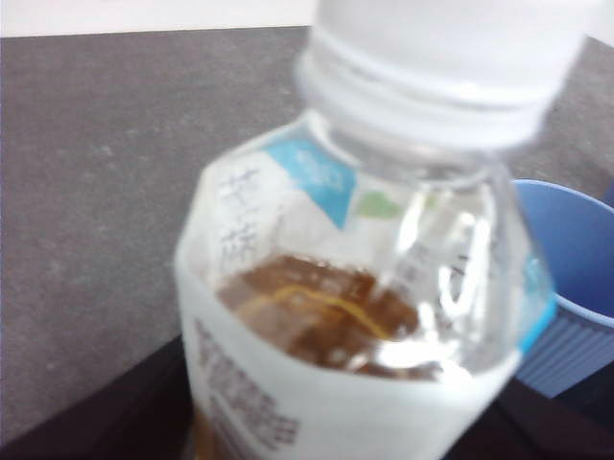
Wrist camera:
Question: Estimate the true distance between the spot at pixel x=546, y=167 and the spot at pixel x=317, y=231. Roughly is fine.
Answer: 37 cm

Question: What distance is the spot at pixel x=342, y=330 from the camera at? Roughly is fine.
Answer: 10 cm

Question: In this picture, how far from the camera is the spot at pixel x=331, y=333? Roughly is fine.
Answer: 10 cm

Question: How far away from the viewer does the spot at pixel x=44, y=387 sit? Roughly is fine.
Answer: 21 cm

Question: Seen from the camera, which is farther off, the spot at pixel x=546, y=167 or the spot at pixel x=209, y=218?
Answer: the spot at pixel x=546, y=167

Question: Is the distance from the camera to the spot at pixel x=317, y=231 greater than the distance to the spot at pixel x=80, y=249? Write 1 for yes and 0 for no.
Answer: 0

